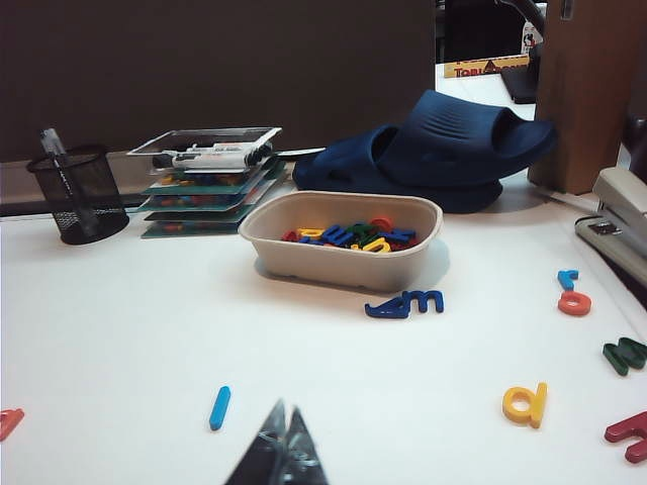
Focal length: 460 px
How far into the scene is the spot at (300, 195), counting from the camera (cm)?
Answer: 49.9
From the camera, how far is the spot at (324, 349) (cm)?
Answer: 35.0
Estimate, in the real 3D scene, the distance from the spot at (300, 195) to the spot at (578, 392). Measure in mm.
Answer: 316
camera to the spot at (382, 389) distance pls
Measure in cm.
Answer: 30.8
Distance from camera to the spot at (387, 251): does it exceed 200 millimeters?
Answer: Yes.
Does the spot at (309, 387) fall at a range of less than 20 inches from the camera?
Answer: Yes.
